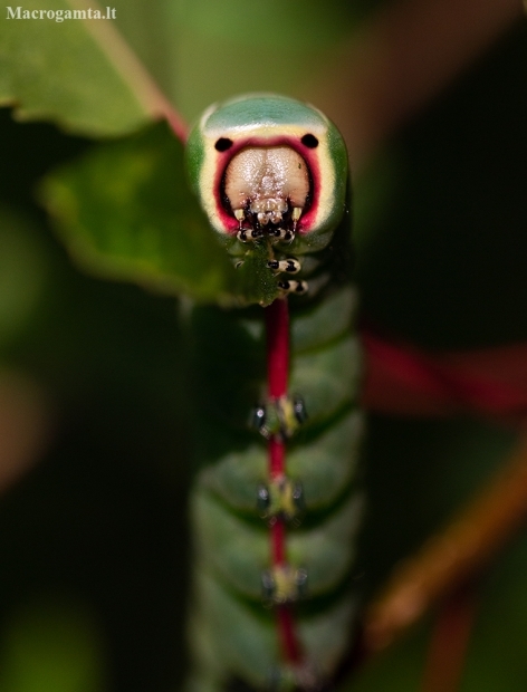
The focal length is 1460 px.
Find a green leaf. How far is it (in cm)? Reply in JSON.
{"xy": [140, 219], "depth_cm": 9.9}
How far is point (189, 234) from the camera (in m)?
0.098
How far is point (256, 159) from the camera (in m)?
0.088
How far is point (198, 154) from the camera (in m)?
0.089
